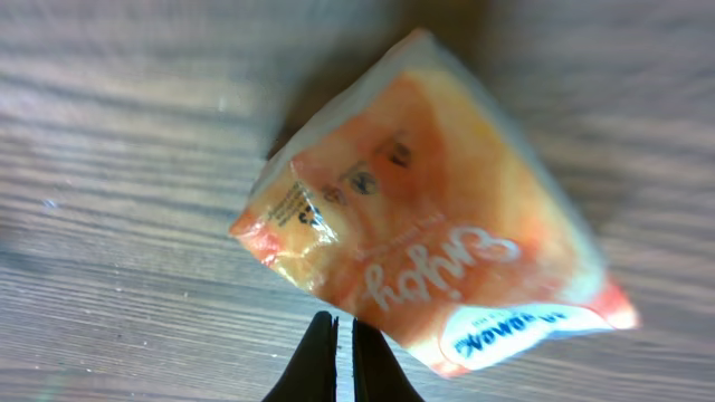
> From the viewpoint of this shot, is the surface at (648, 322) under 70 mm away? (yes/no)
no
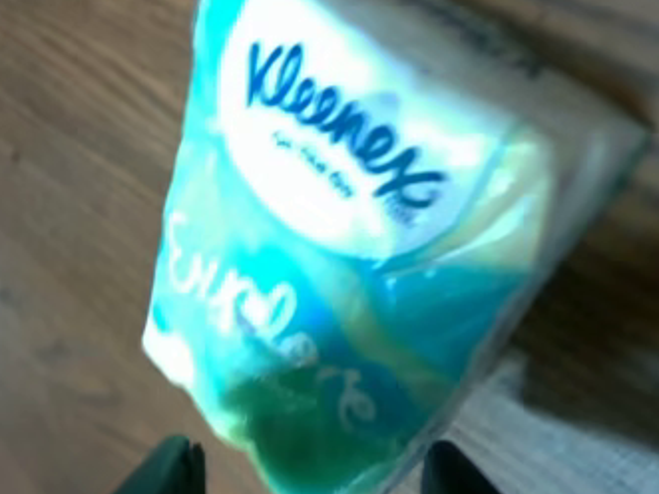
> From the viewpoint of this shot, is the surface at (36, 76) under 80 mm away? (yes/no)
no
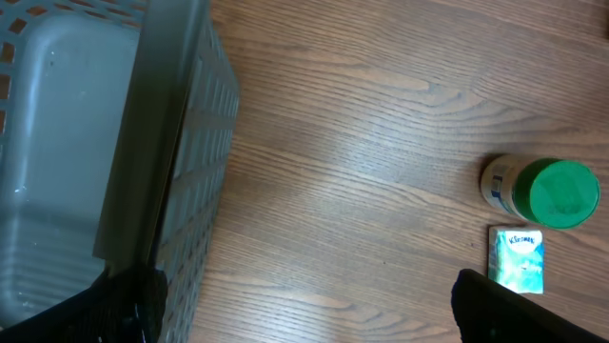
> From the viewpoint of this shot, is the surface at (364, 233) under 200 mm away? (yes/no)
no
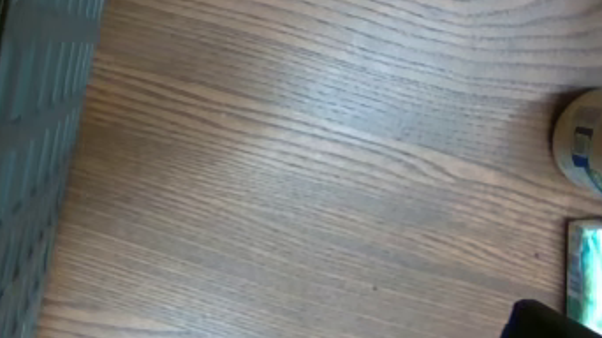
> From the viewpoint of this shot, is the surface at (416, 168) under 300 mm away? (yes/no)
no
